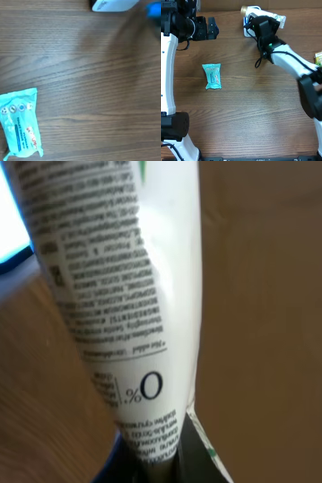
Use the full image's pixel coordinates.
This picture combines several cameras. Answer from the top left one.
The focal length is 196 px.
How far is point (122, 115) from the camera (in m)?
0.416
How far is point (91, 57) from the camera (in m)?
0.406
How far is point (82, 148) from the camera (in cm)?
39.5
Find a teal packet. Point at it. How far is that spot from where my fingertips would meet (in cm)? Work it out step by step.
Where the fingertips would meet: at (58, 141), depth ≈ 9.5 cm
Teal packet: at (20, 122), depth ≈ 34.4 cm
Forward = object depth - fingertip depth = 34.4 - 9.5 = 24.9 cm
Right of the fingertips ≈ -7.0 cm
Down from the fingertips ≈ 5.6 cm
Total distance = √(forward² + right² + down²) = √(24.9² + (-7.0)² + 5.6²) = 26.5 cm
